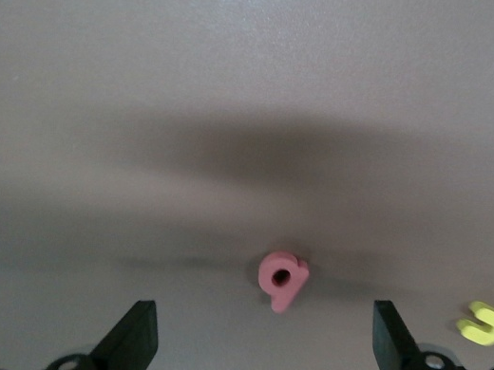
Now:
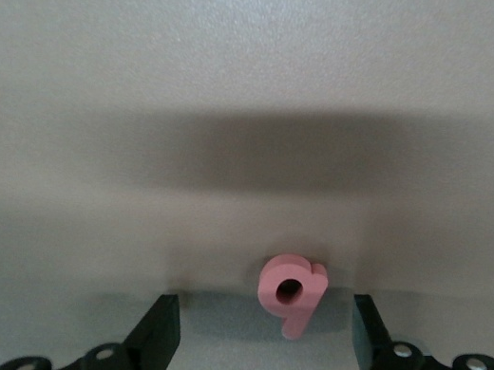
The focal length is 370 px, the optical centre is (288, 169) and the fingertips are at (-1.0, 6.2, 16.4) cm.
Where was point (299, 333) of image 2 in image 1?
[284, 307]
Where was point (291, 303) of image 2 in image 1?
[280, 286]
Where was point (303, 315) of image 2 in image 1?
[289, 295]
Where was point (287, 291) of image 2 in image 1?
[278, 278]
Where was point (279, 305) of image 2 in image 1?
[272, 287]
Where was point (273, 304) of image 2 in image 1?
[268, 286]
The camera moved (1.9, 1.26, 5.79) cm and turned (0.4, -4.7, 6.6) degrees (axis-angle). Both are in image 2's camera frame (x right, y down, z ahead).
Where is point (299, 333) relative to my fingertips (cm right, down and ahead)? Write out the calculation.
Match in image 1: (284, 307)
Lens distortion: small
Corrected for the turn = (284, 307) rotated by (-0.4, 4.7, -6.6) degrees = (331, 308)
Parallax in x = 331 − 299 = 32 px
Pixels from centre = 331 − 288 = 43 px
Depth = (focal length × move right − pixels from centre × move ahead) ÷ parallax = (370 × 1.9 − 43 × 5.79) ÷ 32 = (703 − 248.97) ÷ 32 = 454.03 ÷ 32 = 14.2 cm
Right of the camera = (x − centre x) × depth ÷ focal length = (299 − 288) × 14.2 ÷ 370 = 0.4 cm
Down from the camera = (y − centre y) × depth ÷ focal length = (333 − 169) × 14.2 ÷ 370 = 6.3 cm
From the fingertips = (right, down, depth) − fingertips = (0.4, 6.3, 14.2) − (-1.0, 6.2, 16.4) = (1.4, 0.1, -2.2) cm
Between the fingers? yes
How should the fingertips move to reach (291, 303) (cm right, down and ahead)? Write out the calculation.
Match in image 1: (280, 286)
Lens distortion: small
Corrected for the turn = (280, 286) rotated by (-0.4, 4.7, -6.6) degrees = (324, 288)
Parallax in x = 324 − 291 = 33 px
Pixels from centre = 324 − 288 = 36 px
Depth = (focal length × move right − pixels from centre × move ahead) ÷ parallax = (370 × 1.9 − 36 × 5.79) ÷ 33 = (703 − 208.44) ÷ 33 = 494.56 ÷ 33 = 15.0 cm
Right of the camera = (x − centre x) × depth ÷ focal length = (291 − 288) × 15.0 ÷ 370 = 0.1 cm
Down from the camera = (y − centre y) × depth ÷ focal length = (303 − 169) × 15.0 ÷ 370 = 5.4 cm
From the fingertips = (right, down, depth) − fingertips = (0.1, 5.4, 15.0) − (-1.0, 6.2, 16.4) = (1.1, -0.8, -1.4) cm
Between the fingers? yes
